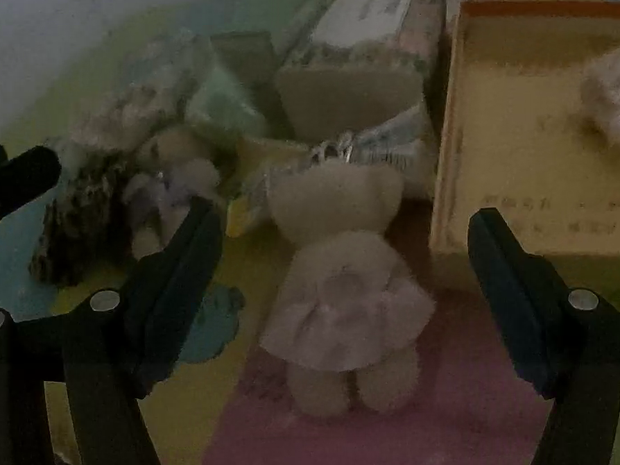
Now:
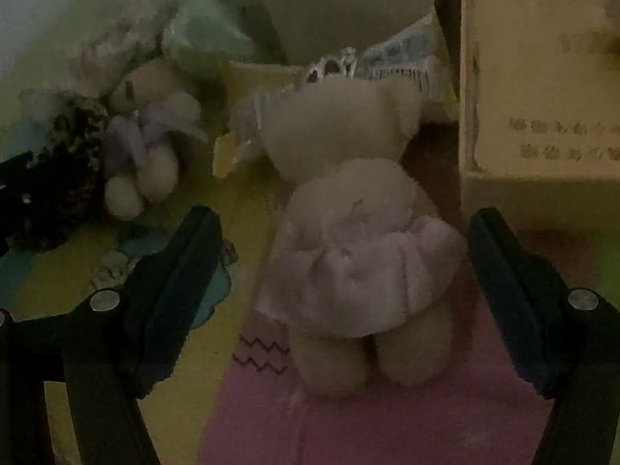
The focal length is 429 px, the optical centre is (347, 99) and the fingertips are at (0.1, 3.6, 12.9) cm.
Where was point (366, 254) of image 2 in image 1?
[351, 307]
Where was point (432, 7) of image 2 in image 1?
[420, 96]
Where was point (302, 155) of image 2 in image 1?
[303, 224]
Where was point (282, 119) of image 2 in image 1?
[287, 192]
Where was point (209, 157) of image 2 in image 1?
[223, 216]
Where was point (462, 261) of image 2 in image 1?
[429, 317]
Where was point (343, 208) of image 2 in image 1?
[335, 270]
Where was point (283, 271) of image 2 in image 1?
[283, 317]
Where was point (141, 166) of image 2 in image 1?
[165, 221]
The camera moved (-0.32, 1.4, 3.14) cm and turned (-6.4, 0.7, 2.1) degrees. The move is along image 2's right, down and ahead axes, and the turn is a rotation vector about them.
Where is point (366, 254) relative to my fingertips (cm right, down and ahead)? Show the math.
In image 1: (351, 307)
Lens distortion: large, but it mostly cancels out here
Corrected for the turn = (351, 307) rotated by (6.4, -0.7, -2.1) degrees = (352, 250)
Disparity in x = 352 - 366 = -14 px
Pixels from centre = 352 - 347 = 5 px
Depth = (focal length * move right - pixels from centre * move ahead) / disparity = (429 * (-0.32) - 5 * 3.14) / (-14) = (-137.28 - 15.7) / (-14) = -152.98 / (-14) = 10.9 cm
Right of the camera ≈ 0.5 cm
Down from the camera ≈ 4.1 cm
Offset = (right, down, depth) - fingertips = (0.5, 4.1, 10.9) - (0.1, 3.6, 12.9) = (0.4, 0.5, -2.0) cm
Between the fingers? yes
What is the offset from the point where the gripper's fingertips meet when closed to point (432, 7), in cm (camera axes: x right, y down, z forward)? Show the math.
In image 1: (420, 96)
Lens distortion: too large to triangulate
Depth by eye ≈ 19.1 cm
Right of the camera ≈ 3.9 cm
Down from the camera ≈ -4.2 cm
Offset = (right, down, depth) - fingertips = (3.9, -4.2, 19.1) - (0.1, 3.6, 12.9) = (3.8, -7.8, 6.2) cm
Between the fingers? no
